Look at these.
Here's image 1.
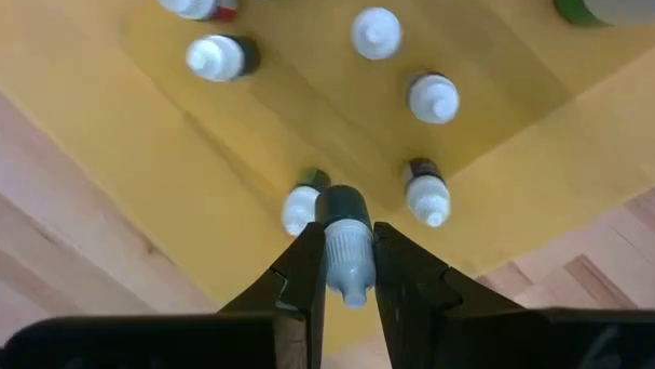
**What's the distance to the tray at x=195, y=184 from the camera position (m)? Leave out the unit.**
0.200

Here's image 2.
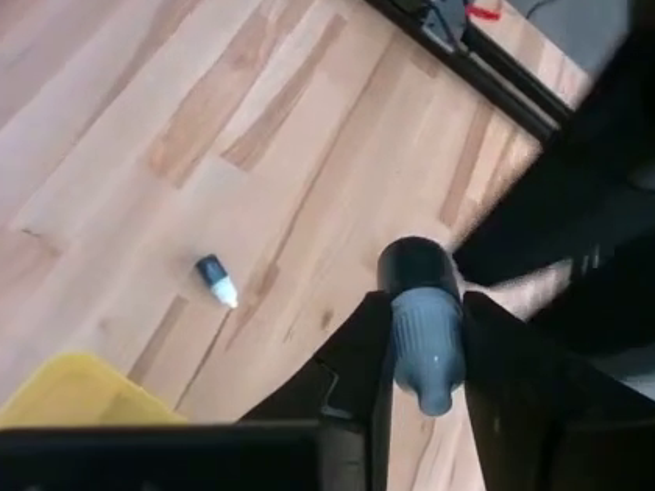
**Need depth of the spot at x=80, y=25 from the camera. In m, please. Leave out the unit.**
0.463

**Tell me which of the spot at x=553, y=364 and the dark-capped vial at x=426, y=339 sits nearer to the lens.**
spot at x=553, y=364

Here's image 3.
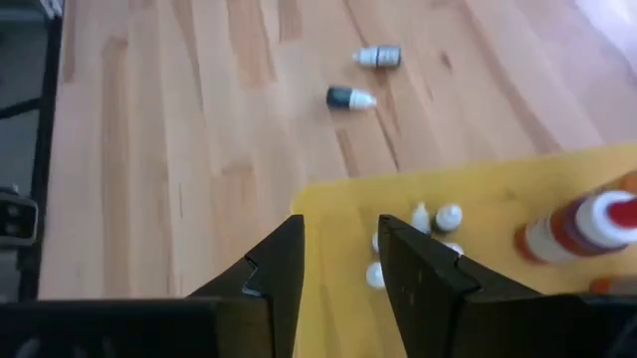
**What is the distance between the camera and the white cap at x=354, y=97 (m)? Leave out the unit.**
0.312

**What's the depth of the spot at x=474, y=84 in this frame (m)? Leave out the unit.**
0.315

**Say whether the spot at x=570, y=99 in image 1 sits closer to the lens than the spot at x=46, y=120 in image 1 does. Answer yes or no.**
Yes

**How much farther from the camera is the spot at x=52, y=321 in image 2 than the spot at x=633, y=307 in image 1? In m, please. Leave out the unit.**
0.211

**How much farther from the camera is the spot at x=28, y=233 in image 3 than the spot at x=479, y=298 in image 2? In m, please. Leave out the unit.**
0.213

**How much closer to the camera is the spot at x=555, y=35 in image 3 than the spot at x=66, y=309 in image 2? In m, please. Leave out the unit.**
0.087

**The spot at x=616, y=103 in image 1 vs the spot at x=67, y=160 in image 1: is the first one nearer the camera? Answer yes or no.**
Yes

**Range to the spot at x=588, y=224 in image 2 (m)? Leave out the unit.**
0.089

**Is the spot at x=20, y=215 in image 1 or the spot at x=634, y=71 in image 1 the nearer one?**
spot at x=634, y=71 in image 1

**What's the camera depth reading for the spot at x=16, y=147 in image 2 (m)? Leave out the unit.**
0.420

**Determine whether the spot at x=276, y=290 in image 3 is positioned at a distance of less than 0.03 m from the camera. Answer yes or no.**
No

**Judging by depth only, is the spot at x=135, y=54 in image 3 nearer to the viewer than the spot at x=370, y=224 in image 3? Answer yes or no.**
No

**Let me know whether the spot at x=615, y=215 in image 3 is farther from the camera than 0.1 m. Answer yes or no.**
Yes

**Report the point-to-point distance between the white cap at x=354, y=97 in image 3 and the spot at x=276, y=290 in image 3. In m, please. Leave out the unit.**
0.273

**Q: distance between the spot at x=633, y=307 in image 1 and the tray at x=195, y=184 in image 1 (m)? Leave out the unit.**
0.249

